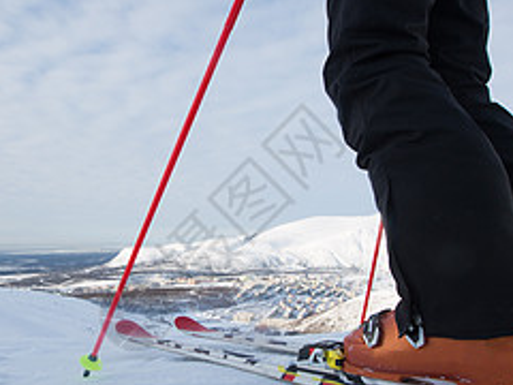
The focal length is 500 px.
Input: How far is the orange ski boot seen at x=456, y=360 from me, looking through this camera?
Output: roughly 65.3 centimetres
Input: How far is the ski seen at x=236, y=336 from me, looking through this camera?
Output: roughly 138.0 centimetres
Input: How far is the surface at x=486, y=364 from me, looking through this camera?
Output: roughly 62.3 centimetres
